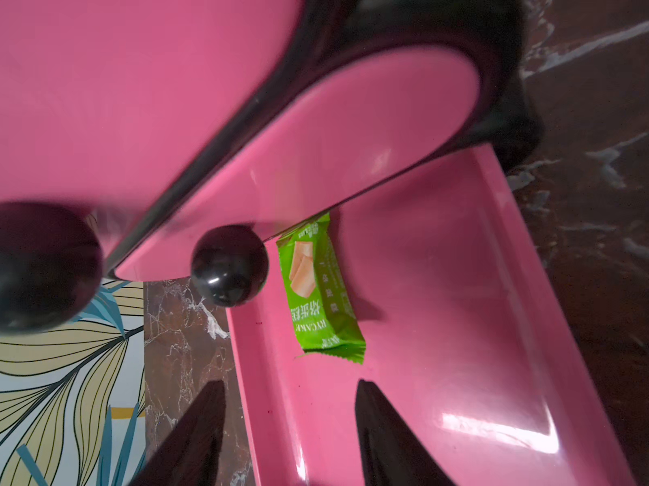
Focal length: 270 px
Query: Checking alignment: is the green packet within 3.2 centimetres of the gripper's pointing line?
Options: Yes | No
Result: Yes
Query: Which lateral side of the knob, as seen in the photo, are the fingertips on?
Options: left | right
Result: right
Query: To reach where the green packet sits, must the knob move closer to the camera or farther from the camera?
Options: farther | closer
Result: farther
